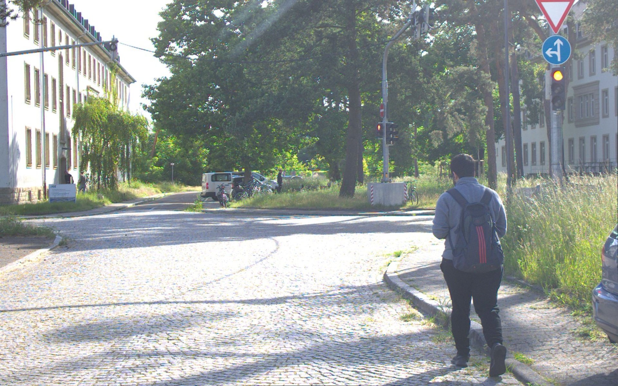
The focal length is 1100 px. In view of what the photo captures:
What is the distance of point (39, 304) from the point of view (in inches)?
540

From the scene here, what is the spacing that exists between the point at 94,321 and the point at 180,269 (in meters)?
6.30

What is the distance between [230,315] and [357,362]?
3272mm

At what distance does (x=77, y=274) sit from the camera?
17.8 meters

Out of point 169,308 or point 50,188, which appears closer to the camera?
point 169,308

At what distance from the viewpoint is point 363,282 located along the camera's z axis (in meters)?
16.3

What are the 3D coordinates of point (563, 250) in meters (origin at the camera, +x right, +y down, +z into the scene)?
(2.91, 0.69, 12.50)

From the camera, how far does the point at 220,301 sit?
13523 millimetres

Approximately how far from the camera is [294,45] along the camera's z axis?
5113 centimetres

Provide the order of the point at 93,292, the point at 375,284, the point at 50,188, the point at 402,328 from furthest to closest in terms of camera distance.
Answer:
the point at 50,188 → the point at 375,284 → the point at 93,292 → the point at 402,328

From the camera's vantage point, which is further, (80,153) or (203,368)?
(80,153)

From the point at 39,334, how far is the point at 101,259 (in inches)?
404

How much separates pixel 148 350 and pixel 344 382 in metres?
2.29

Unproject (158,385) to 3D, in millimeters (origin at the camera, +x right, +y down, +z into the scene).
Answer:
(-1110, 1459, 8254)

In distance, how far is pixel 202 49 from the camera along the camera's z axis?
217ft

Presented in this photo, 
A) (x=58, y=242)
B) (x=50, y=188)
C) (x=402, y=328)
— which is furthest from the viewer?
(x=50, y=188)

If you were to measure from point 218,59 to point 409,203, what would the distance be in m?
21.0

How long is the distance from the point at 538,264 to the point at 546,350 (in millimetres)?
4371

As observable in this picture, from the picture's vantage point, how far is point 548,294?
1258 centimetres

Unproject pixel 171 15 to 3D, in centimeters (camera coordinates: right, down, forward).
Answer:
(-815, -1035, 6629)

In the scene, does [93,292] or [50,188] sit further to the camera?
[50,188]

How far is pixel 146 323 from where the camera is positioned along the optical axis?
11608mm

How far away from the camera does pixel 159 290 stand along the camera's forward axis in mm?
14850
